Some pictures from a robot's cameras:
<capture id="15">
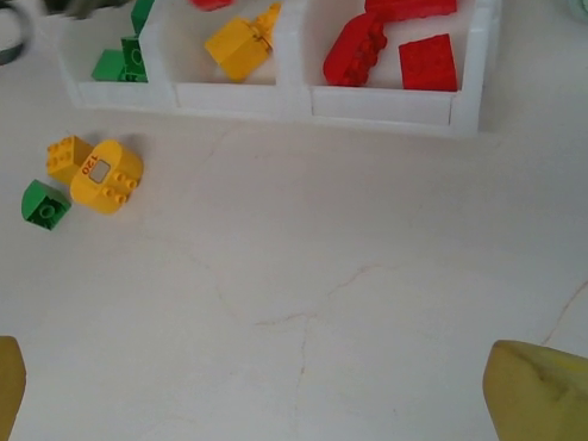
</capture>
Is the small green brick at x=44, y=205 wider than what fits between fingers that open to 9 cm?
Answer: no
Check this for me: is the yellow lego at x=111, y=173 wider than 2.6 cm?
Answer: yes
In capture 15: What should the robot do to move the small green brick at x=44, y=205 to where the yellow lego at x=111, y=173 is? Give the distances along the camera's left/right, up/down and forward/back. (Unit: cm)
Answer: right 7.3 / up 2.8 / back 3.6
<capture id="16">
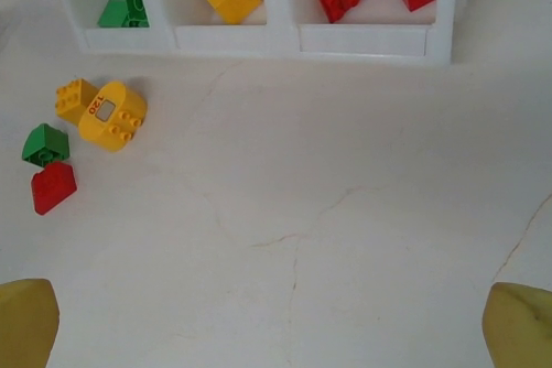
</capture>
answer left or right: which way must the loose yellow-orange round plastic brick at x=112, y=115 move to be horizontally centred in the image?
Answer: right
